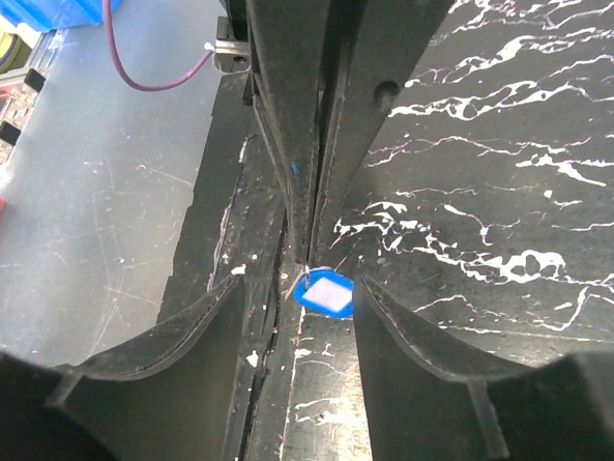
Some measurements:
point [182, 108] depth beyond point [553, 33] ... 146 mm
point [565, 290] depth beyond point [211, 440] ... 198 mm
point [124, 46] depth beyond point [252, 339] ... 272 mm
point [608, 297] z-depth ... 284 mm
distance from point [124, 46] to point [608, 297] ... 705 mm
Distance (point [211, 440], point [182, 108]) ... 499 mm
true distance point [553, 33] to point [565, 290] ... 249 mm
